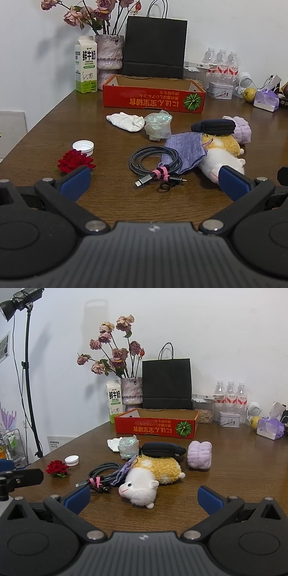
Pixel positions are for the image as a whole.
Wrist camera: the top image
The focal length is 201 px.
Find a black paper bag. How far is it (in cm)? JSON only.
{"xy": [155, 46], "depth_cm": 80.0}
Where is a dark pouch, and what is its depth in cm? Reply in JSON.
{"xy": [213, 126], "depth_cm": 35.3}
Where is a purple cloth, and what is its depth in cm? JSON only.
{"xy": [187, 152], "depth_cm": 34.7}
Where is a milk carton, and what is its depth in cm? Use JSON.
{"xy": [86, 65], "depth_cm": 75.2}
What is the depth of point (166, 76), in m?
0.841
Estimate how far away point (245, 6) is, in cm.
85.8
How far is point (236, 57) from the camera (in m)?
0.921
